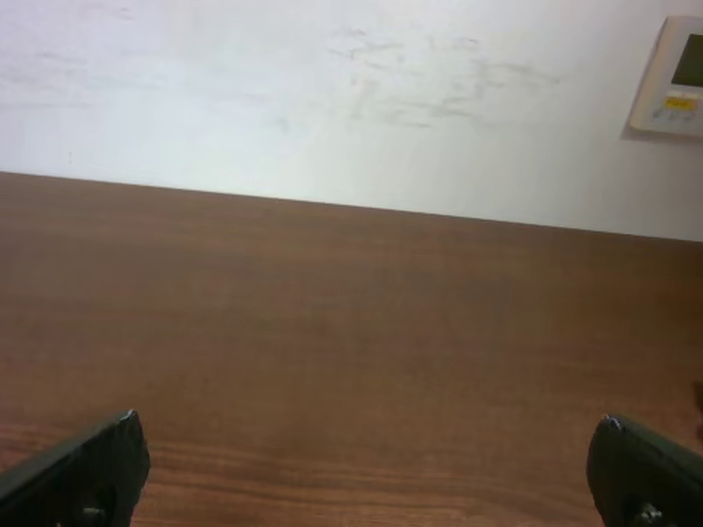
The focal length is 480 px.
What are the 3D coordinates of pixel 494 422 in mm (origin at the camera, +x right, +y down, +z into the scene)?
(99, 110, 325)

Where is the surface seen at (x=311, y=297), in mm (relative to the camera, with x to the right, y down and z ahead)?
(-36, 31, 435)

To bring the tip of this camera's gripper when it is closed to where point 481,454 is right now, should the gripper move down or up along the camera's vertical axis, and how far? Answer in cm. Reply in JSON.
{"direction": "down", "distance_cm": 8.8}

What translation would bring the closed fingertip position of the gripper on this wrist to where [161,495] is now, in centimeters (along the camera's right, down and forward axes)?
(-10.6, 9.1, 16.5)

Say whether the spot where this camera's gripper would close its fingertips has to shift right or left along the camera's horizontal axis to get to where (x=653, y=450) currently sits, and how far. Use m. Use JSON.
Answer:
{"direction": "right", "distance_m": 0.046}

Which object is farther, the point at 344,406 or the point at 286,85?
the point at 286,85

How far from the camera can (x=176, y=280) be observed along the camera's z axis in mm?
439

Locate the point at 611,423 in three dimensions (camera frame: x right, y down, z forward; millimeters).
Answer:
(49, 30, 87)

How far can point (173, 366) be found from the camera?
13.55 inches

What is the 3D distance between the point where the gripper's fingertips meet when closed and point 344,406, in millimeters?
239

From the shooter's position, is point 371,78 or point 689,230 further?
point 689,230

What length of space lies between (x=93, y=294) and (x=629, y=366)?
0.46 meters

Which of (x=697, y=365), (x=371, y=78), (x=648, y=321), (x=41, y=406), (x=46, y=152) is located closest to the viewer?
(x=41, y=406)

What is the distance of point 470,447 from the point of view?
0.30 m

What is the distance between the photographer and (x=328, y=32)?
528mm

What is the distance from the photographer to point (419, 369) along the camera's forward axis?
14.36 inches

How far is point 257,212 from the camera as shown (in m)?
0.58

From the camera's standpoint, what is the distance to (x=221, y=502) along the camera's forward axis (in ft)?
0.85

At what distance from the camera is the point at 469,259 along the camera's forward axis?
1.737 ft

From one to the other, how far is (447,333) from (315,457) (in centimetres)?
16.9

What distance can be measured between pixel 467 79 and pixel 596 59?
0.484 feet

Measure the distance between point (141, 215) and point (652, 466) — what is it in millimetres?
560

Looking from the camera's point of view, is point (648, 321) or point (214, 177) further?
point (214, 177)

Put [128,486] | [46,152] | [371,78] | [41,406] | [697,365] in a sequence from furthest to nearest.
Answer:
[46,152], [371,78], [697,365], [41,406], [128,486]

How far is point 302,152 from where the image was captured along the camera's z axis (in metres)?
0.60

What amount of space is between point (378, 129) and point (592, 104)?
0.846 feet

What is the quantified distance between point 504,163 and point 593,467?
0.55m
